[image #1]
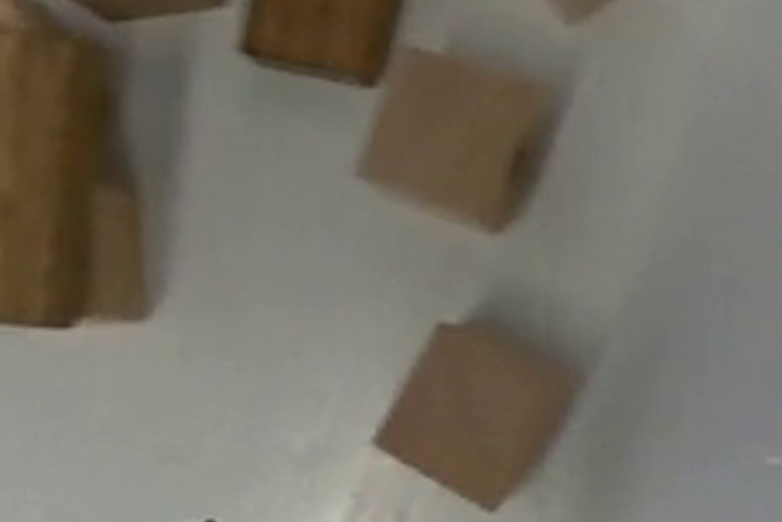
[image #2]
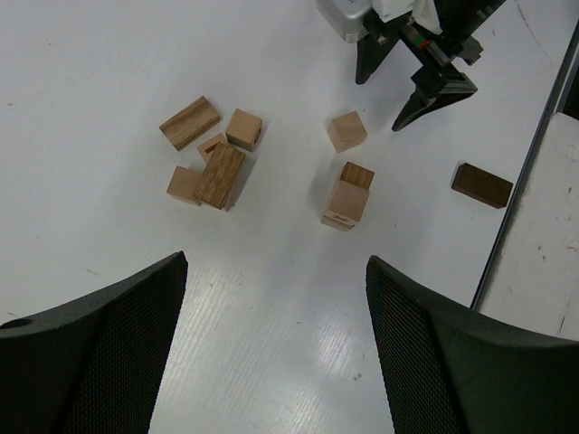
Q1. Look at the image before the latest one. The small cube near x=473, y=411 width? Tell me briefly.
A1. Around 0.033 m across.

